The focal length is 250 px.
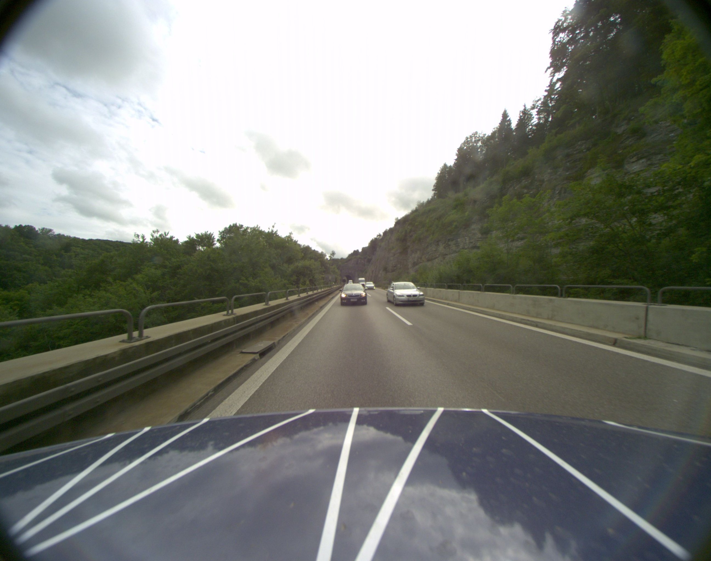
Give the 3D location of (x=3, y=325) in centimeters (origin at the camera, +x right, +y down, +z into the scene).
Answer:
(-3486, 412, 2467)

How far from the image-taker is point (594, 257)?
13.2m

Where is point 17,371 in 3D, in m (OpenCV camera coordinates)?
(-29.70, 7.73, 21.85)

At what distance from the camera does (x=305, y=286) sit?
136ft

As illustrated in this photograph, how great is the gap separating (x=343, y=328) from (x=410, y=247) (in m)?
68.1

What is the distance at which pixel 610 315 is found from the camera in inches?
241

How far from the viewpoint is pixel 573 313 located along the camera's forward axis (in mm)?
7143

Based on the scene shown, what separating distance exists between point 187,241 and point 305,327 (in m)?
43.1

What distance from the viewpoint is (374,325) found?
9.31 metres

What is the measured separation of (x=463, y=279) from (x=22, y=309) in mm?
51148

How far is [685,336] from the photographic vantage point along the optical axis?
185 inches

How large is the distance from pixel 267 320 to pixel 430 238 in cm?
6066

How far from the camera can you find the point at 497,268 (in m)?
28.8

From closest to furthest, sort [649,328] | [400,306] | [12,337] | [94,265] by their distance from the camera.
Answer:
1. [649,328]
2. [400,306]
3. [12,337]
4. [94,265]

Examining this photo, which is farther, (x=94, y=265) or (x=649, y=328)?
(x=94, y=265)

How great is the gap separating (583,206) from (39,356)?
48252 millimetres

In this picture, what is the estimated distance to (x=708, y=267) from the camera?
1006 cm

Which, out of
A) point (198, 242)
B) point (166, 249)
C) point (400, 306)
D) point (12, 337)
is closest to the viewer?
point (400, 306)

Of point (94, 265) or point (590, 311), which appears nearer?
point (590, 311)

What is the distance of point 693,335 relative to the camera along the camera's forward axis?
4.62 m

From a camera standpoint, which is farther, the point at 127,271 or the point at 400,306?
the point at 127,271

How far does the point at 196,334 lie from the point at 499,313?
11059 millimetres

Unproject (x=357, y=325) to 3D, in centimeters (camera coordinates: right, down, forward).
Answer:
(2, 160, 940)
